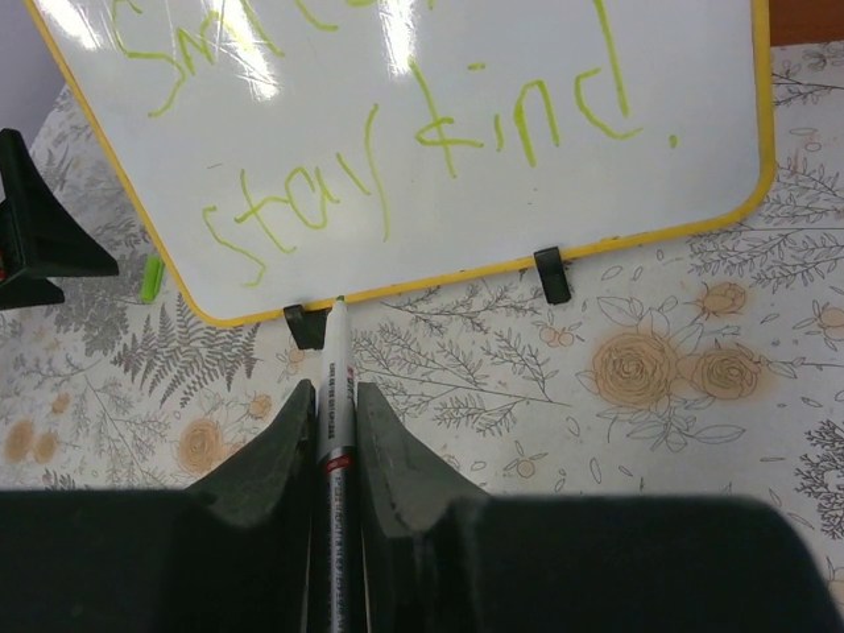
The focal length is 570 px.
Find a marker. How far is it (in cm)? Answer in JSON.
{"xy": [335, 607], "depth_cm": 8.8}
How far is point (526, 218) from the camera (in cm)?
30.2
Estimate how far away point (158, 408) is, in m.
0.446
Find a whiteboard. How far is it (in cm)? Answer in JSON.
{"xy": [363, 145], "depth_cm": 30.9}
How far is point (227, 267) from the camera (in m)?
0.380
